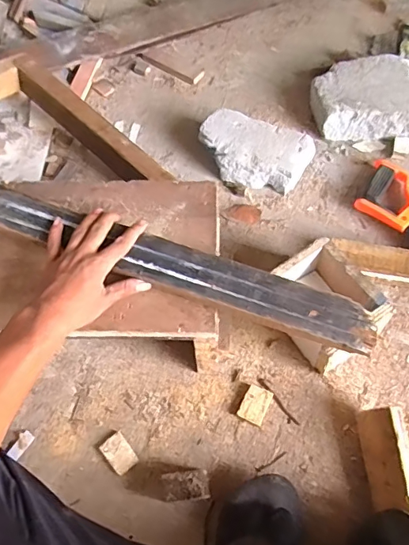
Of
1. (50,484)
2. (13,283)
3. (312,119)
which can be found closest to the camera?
(13,283)

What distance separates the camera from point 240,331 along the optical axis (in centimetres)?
76.8

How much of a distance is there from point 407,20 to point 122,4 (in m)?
0.691

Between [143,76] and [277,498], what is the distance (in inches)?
34.96

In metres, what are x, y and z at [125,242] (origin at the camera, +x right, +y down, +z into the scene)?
(-0.095, -0.036, 0.551)

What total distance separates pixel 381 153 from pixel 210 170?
1.124ft

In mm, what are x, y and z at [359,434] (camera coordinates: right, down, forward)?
(228, 238, 669)

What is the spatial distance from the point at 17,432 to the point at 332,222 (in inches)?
25.48

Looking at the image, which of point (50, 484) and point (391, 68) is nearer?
point (50, 484)

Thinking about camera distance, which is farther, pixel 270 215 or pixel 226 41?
pixel 226 41

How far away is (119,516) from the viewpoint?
66.0 centimetres

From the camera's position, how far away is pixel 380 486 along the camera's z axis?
0.618 m

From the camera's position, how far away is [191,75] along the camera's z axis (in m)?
1.021

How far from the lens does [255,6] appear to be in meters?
1.108

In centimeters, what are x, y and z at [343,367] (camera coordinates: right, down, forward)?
(22.3, 15.2, 73.2)

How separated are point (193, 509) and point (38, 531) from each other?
0.248 m

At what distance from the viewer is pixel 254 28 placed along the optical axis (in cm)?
109.4

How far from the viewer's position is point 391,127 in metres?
0.899

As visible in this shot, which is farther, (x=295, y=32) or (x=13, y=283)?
(x=295, y=32)

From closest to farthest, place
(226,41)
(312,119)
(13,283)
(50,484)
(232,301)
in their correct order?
(232,301)
(13,283)
(50,484)
(312,119)
(226,41)

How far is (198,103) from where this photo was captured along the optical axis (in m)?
1.008

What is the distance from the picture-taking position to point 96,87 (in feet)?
3.376

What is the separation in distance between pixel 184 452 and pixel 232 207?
0.446m
